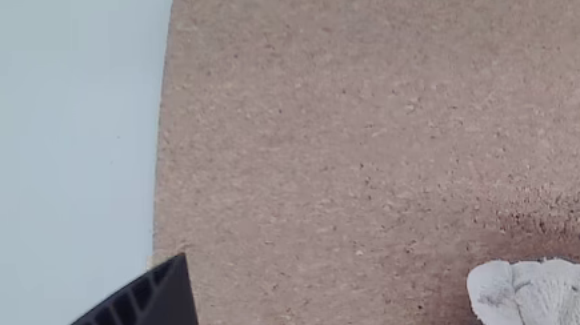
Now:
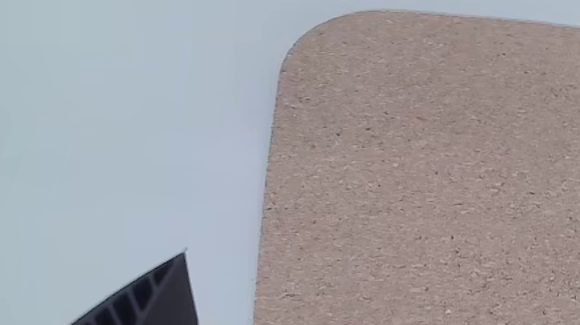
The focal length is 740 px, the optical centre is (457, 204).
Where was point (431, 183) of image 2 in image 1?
[337, 103]
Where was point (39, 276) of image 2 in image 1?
out of view
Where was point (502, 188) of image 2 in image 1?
[418, 104]
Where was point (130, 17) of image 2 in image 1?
out of view
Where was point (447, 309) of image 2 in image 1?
[357, 250]
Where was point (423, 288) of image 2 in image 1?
[330, 227]
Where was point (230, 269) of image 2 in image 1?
[126, 221]
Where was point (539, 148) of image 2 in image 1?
[462, 54]
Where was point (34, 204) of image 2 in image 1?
out of view
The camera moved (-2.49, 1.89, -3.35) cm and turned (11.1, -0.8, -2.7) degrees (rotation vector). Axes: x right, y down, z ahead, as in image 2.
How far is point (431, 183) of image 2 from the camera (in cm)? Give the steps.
Match in image 1: (337, 103)
Lens distortion: small
Corrected for the turn = (337, 103) rotated by (-11.1, 0.8, 2.7) degrees = (350, 242)
Disparity in x = 350 − 431 = -81 px
Pixels from centre = 350 − 457 = -107 px
Depth = (focal length × move right − pixels from centre × move ahead) / disparity = (740 × (-2.49) − (-107) × (-3.35)) / (-81) = (-1842.6 − 358.45) / (-81) = -2201.05 / (-81) = 27.2 cm
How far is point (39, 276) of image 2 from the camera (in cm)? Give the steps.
Match in image 1: out of view, so can't triangulate
Depth ≈ 23.0 cm
